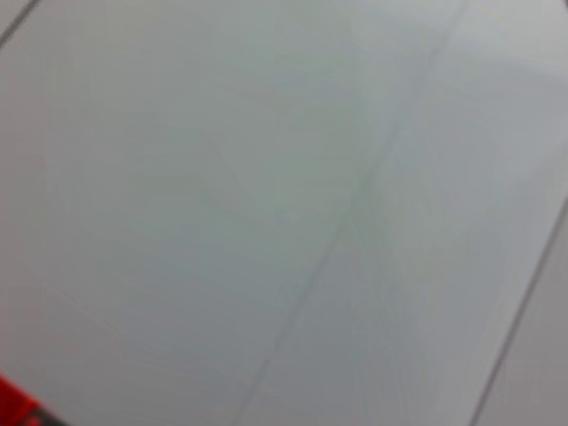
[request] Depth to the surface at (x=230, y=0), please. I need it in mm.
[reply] It's 630 mm away.
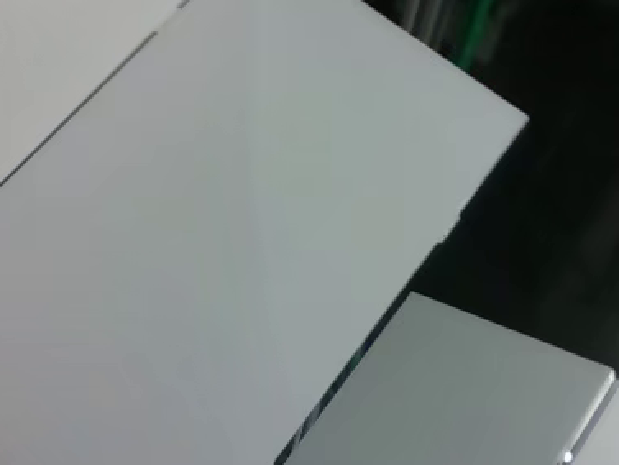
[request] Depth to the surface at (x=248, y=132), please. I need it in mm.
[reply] It's 1104 mm away.
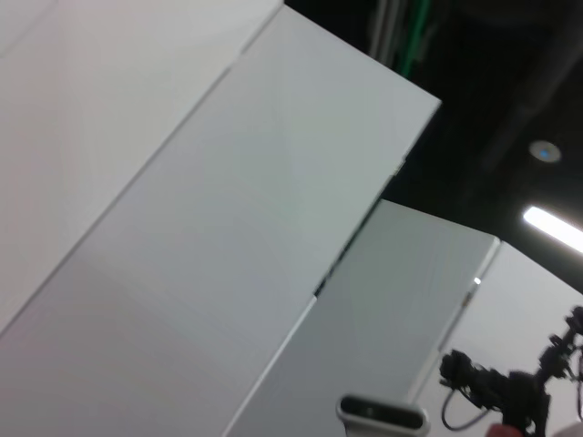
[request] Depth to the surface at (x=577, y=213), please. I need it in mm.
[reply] It's 4292 mm away.
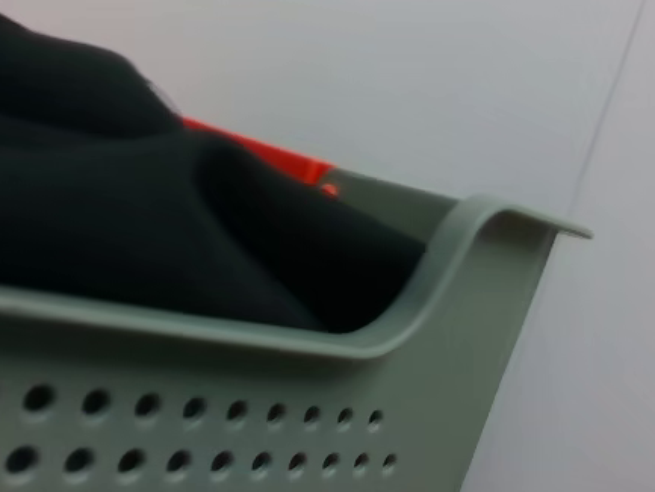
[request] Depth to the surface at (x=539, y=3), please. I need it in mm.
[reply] It's 548 mm away.
